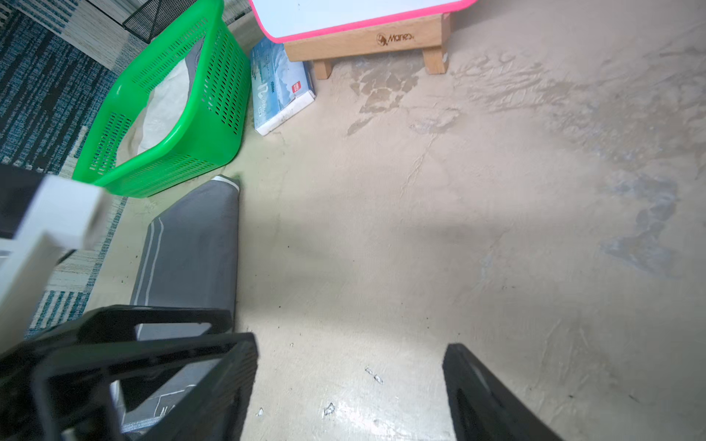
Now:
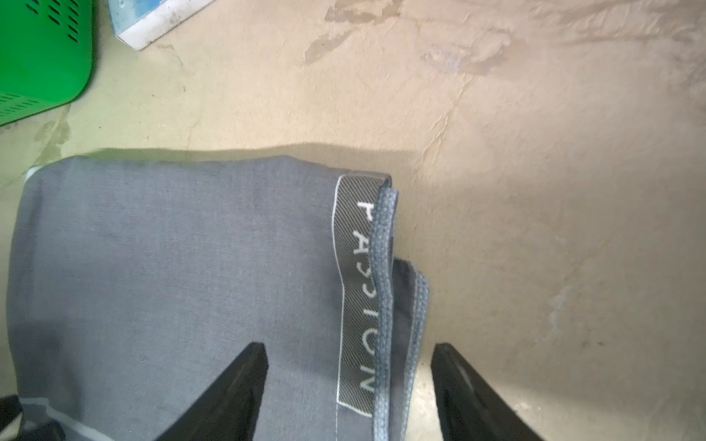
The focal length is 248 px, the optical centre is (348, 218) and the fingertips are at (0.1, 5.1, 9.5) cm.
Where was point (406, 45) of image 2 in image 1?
[401, 121]
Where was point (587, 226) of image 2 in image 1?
[503, 214]
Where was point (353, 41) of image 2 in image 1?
[373, 122]
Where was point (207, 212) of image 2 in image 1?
[288, 213]
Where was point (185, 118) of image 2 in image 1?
[283, 168]
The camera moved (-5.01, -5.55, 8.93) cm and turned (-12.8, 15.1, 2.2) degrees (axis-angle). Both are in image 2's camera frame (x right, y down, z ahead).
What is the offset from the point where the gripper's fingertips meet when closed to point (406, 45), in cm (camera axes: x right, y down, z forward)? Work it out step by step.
Same point in image 1: (401, 121)
Lens distortion: small
With the camera's turn undone = (401, 121) rotated by (12.8, -15.1, -2.2) degrees = (332, 51)
Parallax in x = 332 − 406 = -74 px
Pixels from centre = 332 − 348 = -16 px
Depth = (focal length × move right − pixels from centre × move ahead) / parallax = (248 × (-5.01) − (-16) × 8.93) / (-74) = (-1242.48 − (-142.88)) / (-74) = -1099.6 / (-74) = 14.9 cm
Right of the camera ≈ 3.5 cm
Down from the camera ≈ -9.7 cm
Offset = (right, down, depth) − fingertips = (3.5, -9.7, 14.9) − (0.1, 5.1, 9.5) = (3.4, -14.8, 5.4) cm
If I closed now, would that point be between the fingertips? no
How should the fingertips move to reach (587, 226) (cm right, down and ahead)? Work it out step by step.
Same point in image 1: (503, 214)
Lens distortion: small
With the camera's turn undone = (503, 214) rotated by (12.8, -15.1, -2.2) degrees = (425, 157)
Parallax in x = 425 − 587 = -162 px
Pixels from centre = 425 − 348 = 77 px
Depth = (focal length × move right − pixels from centre × move ahead) / parallax = (248 × (-5.01) − 77 × 8.93) / (-162) = (-1242.48 − 687.61) / (-162) = -1930.09 / (-162) = 11.9 cm
Right of the camera = (x − centre x) × depth / focal length = (587 − 348) × 11.9 / 248 = 11.5 cm
Down from the camera = (y − centre y) × depth / focal length = (226 − 218) × 11.9 / 248 = 0.4 cm
Offset = (right, down, depth) − fingertips = (11.5, 0.4, 11.9) − (0.1, 5.1, 9.5) = (11.4, -4.7, 2.4) cm
If I closed now, would that point be between the fingertips? no
